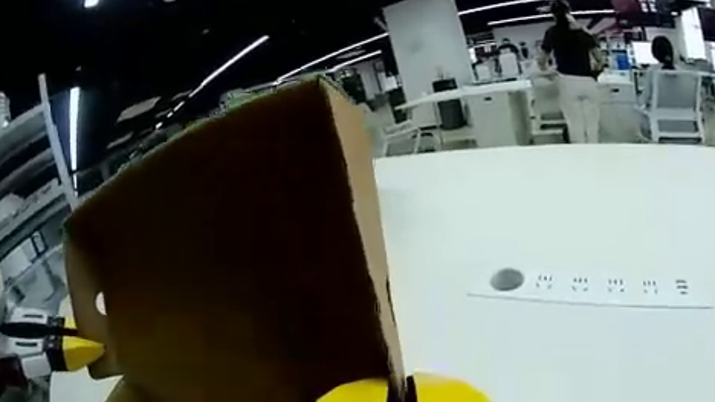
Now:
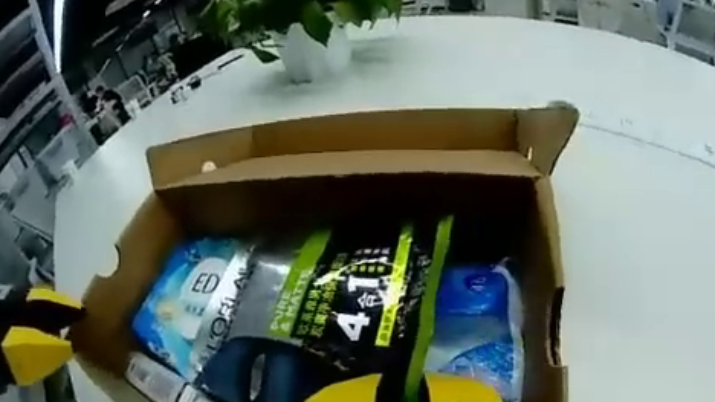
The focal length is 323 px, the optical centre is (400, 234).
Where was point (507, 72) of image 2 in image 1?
[465, 234]
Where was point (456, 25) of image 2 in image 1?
[427, 168]
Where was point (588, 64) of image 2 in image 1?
[555, 201]
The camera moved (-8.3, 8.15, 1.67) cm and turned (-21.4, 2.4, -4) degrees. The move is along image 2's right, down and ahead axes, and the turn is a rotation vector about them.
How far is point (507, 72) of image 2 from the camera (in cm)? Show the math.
Same point in image 1: (465, 234)
Lens distortion: too large to triangulate
Depth by eye ≈ 43.8 cm
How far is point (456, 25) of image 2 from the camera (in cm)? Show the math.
Same point in image 1: (427, 168)
Lens distortion: too large to triangulate
Depth by eye ≈ 70.2 cm
